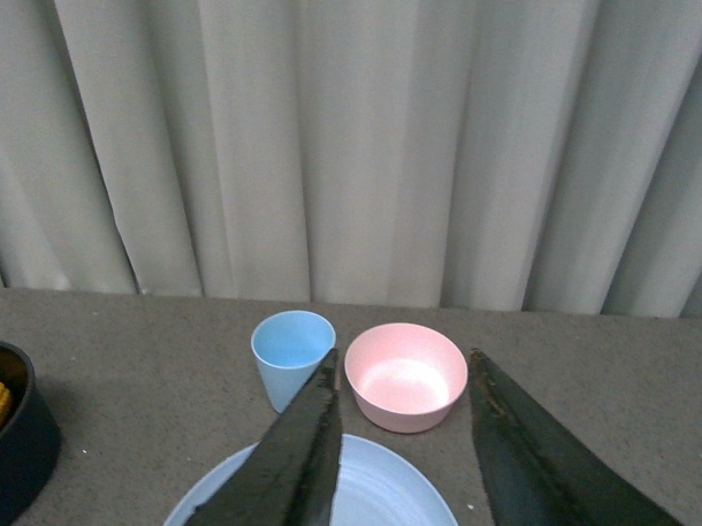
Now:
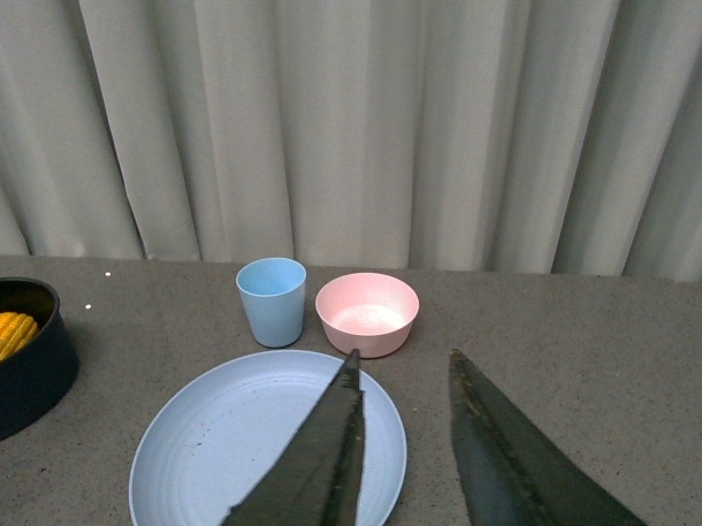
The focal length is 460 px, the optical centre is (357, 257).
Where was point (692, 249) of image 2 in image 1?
out of view
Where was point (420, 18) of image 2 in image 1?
[473, 24]
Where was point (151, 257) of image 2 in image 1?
[145, 292]
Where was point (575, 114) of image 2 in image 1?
[651, 141]
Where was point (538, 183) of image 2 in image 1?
[595, 216]
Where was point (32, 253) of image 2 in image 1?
[7, 285]
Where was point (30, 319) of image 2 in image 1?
[0, 387]
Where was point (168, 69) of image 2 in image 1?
[165, 79]
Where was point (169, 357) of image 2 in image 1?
[170, 431]
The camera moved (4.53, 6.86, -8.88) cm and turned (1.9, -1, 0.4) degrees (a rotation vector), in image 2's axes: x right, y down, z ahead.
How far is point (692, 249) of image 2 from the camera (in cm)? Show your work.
Same point in image 1: out of view, so can't triangulate
Depth by eye: about 64.0 cm
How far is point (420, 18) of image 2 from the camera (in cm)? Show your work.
Same point in image 1: (473, 24)
Lens distortion: small
With the camera's turn undone = (473, 24) rotated by (-1.9, 1, -0.4) degrees = (478, 41)
Parallax in x = 478 - 420 = 58 px
Pixels from centre = 478 - 357 = 121 px
Depth = (focal length * move right - pixels from centre * move ahead) / parallax = (460 * 4.53 - 121 * (-8.88)) / 58 = (2083.8 - (-1074.48)) / 58 = 3158.28 / 58 = 54.5 cm
